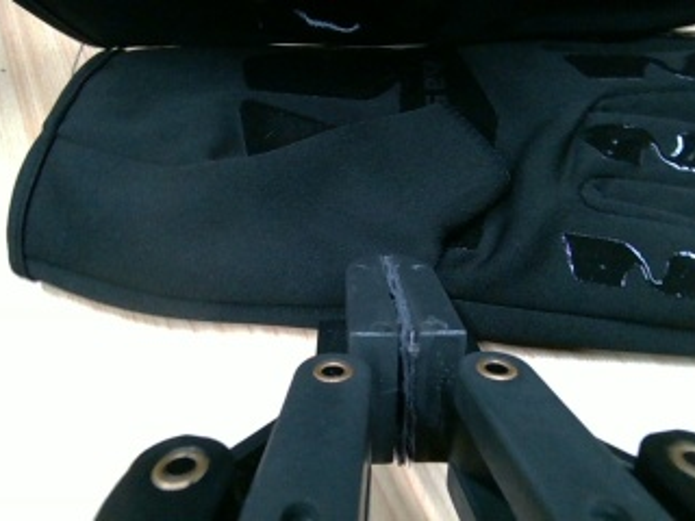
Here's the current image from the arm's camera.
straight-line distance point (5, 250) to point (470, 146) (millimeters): 142
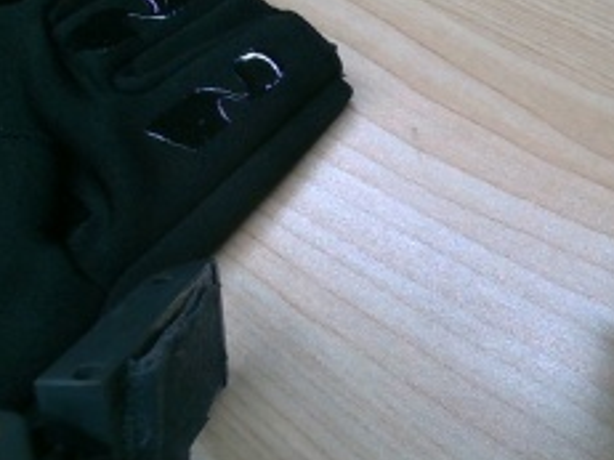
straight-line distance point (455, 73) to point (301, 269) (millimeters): 63
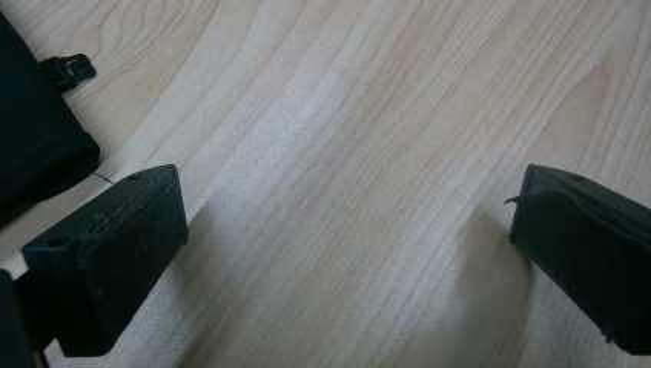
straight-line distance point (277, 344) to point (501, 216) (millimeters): 72
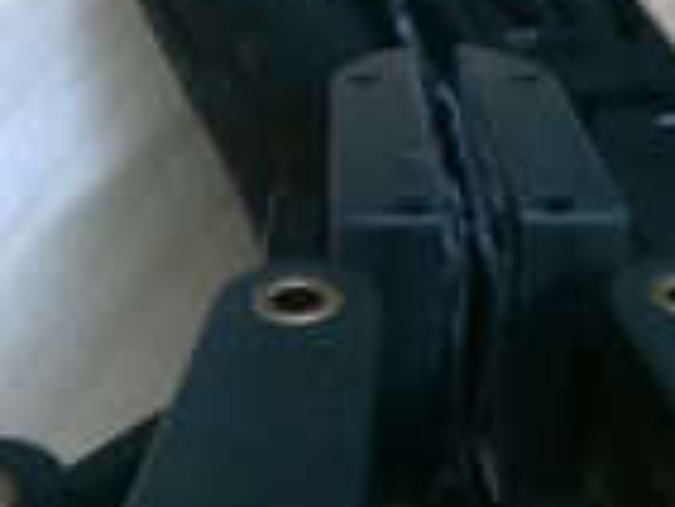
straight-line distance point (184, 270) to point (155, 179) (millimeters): 20
